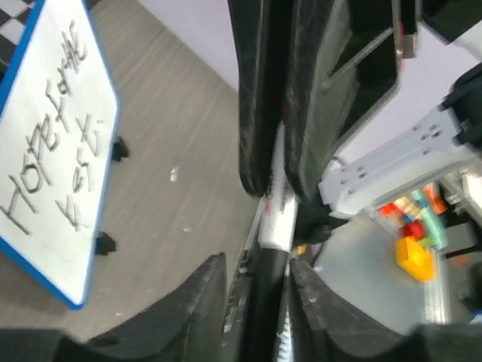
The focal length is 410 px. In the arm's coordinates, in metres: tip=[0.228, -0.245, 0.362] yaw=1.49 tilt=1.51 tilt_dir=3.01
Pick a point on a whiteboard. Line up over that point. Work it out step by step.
Whiteboard: at (31, 192)
Spot straight below the gripper: (254, 262)
Offset right in the picture ≈ -0.066 m
Offset up in the picture ≈ 0.128 m
Picture right, in the arm's axes = (cos(yaw), sin(yaw)) = (cos(1.49), sin(1.49)) = (0.081, 0.997)
Picture up, in the arm's axes = (-sin(yaw), cos(yaw)) = (-0.997, 0.081)
Move = offset right × picture right + offset up × picture up = -0.066 × (0.081, 0.997) + 0.128 × (-0.997, 0.081) = (-0.133, -0.055) m
Goal = tip + move = (0.228, -0.245) + (-0.133, -0.055) = (0.095, -0.300) m
Length of the move = √((-0.133)² + (-0.055)²) = 0.144 m
Already lined up (within 0.02 m)? 0.144 ≥ 0.02, so no
